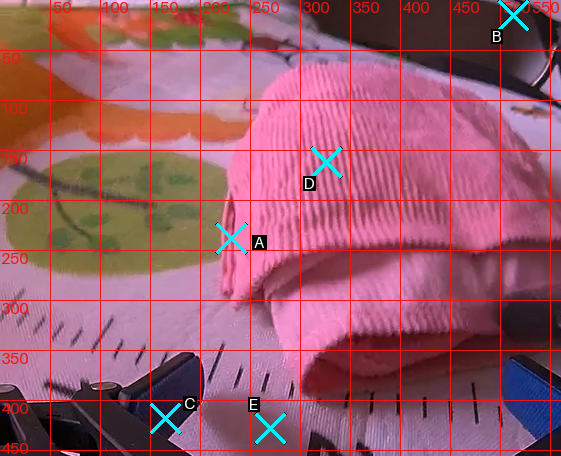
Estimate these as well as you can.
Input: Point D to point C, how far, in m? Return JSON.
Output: {"answer_m": 0.132}
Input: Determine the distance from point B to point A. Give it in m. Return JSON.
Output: {"answer_m": 1.910}
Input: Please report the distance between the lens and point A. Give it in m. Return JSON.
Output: {"answer_m": 0.220}
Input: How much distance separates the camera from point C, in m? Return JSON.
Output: {"answer_m": 0.114}
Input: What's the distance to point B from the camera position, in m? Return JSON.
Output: {"answer_m": 1.615}
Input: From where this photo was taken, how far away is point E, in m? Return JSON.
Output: {"answer_m": 0.150}
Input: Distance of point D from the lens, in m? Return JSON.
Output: {"answer_m": 0.207}
